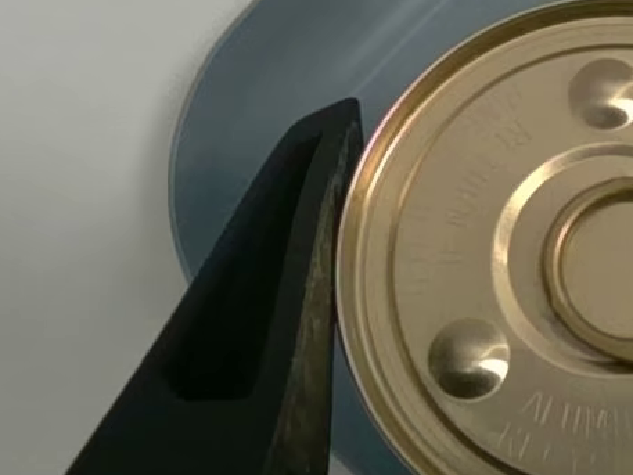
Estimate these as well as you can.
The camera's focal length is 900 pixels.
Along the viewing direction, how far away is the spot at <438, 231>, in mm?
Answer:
101
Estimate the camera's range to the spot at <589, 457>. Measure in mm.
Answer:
92
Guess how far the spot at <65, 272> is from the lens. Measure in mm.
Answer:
206
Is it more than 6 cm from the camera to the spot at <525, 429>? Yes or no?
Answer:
Yes.
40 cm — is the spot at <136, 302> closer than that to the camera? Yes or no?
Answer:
Yes.
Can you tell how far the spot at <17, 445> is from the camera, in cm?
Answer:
20.4
